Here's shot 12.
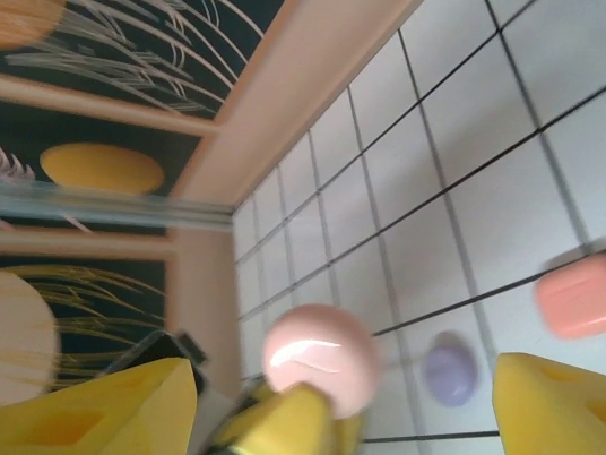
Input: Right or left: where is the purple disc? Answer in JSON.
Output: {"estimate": "right"}
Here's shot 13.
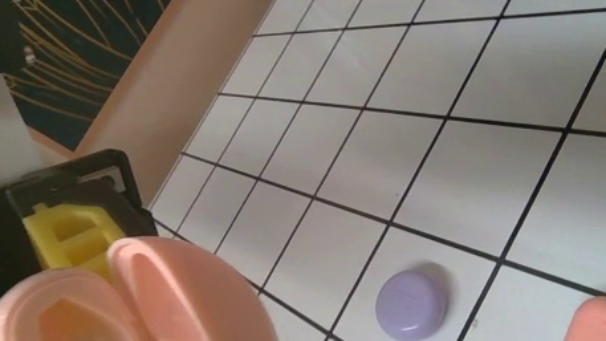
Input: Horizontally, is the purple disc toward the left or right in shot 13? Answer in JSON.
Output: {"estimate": "right"}
